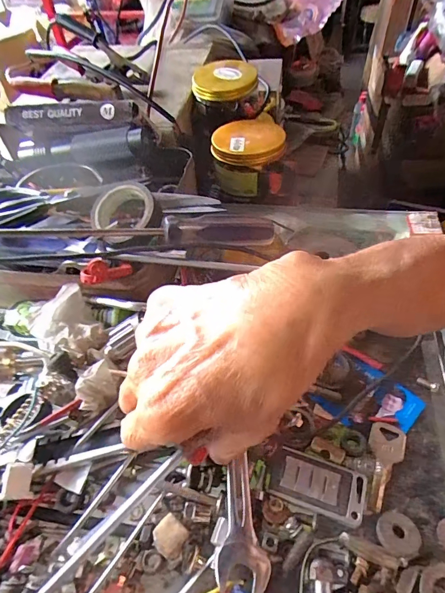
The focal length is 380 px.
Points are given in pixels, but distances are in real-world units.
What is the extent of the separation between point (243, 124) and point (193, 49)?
0.23 metres

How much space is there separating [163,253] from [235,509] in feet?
0.61

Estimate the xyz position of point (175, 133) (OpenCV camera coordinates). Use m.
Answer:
(-0.054, -0.189, 0.440)

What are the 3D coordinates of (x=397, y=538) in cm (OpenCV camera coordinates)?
(10.0, 13.9, 21.8)

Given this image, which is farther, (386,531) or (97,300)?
(97,300)

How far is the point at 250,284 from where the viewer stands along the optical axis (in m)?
0.17

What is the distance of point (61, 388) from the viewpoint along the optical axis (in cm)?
29.1

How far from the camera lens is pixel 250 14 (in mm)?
839

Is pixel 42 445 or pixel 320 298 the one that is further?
pixel 42 445

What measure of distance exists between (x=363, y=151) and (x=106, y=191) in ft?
7.68

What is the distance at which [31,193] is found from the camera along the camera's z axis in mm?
363

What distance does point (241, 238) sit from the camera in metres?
0.32

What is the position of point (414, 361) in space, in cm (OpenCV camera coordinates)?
(15.0, 5.0, 29.7)

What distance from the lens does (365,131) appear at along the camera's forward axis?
2186mm

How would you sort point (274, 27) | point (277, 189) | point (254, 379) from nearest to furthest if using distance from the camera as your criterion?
point (254, 379)
point (277, 189)
point (274, 27)

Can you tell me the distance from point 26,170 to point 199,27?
549mm

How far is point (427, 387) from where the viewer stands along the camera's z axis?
285 millimetres

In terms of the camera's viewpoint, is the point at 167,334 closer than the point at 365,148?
Yes

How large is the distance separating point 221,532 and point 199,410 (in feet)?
0.37

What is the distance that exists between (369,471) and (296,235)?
22.8 centimetres

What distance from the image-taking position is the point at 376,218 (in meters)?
0.42

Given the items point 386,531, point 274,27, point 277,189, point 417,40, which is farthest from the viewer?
point 417,40

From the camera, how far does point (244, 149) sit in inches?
16.06
